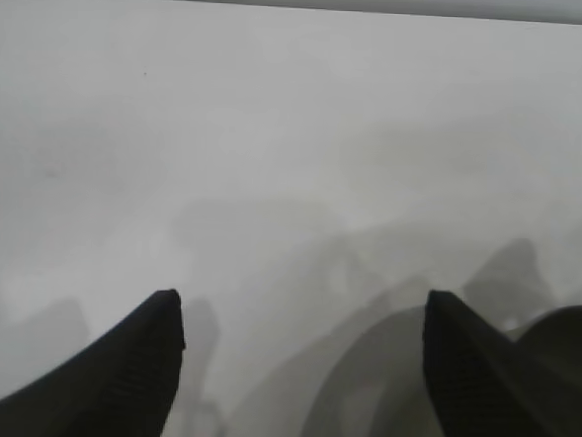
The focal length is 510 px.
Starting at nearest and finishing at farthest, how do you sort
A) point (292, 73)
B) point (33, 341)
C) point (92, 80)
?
point (33, 341)
point (92, 80)
point (292, 73)

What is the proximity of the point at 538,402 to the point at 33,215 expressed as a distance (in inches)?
8.44

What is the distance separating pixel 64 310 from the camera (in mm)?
222

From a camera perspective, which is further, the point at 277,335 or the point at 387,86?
the point at 387,86

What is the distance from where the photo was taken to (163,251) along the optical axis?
0.251 meters

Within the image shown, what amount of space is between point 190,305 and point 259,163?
91 mm

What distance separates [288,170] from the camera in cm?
30.1

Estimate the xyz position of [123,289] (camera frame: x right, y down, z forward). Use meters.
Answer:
(-0.076, 0.032, 0.236)

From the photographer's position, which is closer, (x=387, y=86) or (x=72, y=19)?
(x=72, y=19)

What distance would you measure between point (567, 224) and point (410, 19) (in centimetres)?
20.0

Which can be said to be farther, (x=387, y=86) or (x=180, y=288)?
(x=387, y=86)

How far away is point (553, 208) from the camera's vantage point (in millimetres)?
389

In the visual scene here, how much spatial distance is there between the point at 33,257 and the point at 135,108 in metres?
0.090

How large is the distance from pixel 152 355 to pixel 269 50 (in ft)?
0.834

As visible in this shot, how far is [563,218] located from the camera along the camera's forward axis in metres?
0.390

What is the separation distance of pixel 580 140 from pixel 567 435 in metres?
0.430

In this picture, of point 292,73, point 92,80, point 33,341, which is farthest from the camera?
point 292,73

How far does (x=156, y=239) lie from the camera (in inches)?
9.87

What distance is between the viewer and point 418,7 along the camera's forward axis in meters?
0.408

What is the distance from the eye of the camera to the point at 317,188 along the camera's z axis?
308 mm

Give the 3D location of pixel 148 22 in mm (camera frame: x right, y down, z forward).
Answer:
(-78, -108, 283)

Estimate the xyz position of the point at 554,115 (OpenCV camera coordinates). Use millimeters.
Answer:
(224, -88, 429)

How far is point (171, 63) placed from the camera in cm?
28.2
